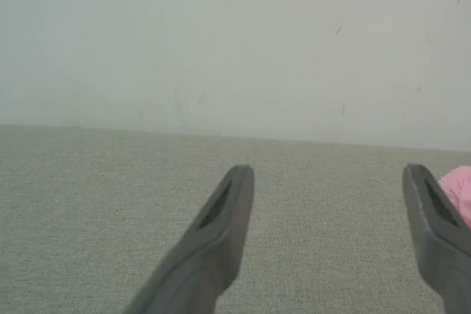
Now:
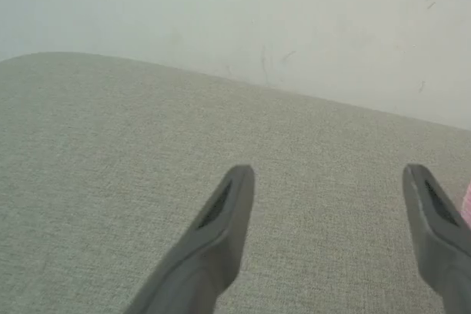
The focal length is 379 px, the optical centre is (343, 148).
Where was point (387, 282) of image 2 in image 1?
out of view
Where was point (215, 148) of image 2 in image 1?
[113, 219]
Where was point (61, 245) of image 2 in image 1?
out of view
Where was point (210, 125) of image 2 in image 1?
[109, 192]
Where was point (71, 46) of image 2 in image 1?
out of view
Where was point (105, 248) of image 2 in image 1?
out of view
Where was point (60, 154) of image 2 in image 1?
out of view
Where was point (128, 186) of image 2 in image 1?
[10, 282]
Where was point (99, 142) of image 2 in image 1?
out of view
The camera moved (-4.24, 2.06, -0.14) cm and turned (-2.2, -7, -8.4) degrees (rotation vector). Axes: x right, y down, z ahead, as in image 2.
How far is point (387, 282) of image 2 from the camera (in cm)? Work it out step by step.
In image 1: out of view, so can't triangulate
Depth by eye ≈ 23.9 cm
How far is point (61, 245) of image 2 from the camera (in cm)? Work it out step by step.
In image 1: out of view, so can't triangulate
Depth by eye ≈ 21.6 cm
